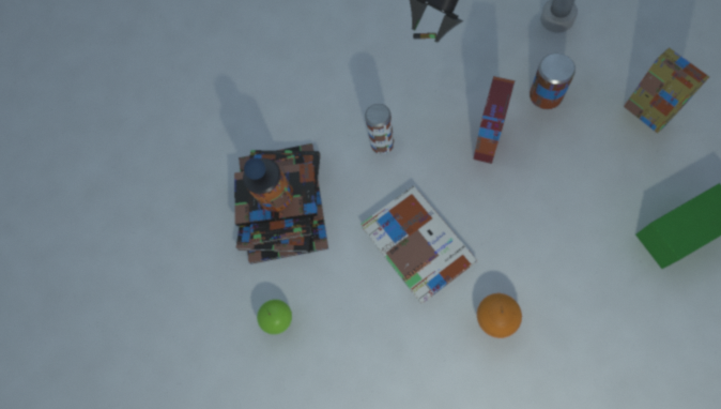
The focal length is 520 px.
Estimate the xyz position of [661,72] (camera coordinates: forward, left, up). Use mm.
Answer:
(990, -576, 252)

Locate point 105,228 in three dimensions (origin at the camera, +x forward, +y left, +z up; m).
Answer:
(1.181, 0.567, -0.054)

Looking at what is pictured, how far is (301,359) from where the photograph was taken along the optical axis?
1034 mm

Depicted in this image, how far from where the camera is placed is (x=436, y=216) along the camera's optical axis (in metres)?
1.081

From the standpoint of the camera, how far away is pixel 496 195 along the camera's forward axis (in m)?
1.105

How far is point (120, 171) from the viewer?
1.227 m

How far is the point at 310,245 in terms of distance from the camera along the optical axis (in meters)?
1.099

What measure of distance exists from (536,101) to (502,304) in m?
0.472

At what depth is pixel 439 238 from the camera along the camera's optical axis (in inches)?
41.91

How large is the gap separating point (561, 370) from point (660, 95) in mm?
577

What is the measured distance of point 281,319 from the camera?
1.009 m

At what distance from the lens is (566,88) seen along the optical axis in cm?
109.0

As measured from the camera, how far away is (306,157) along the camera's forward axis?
1.156m

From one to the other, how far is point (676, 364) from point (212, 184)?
3.311ft

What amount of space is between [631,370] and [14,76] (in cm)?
157.0

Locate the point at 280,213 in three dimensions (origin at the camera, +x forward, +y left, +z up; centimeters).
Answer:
(108.9, 16.4, -1.9)

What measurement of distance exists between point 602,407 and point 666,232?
0.343 metres
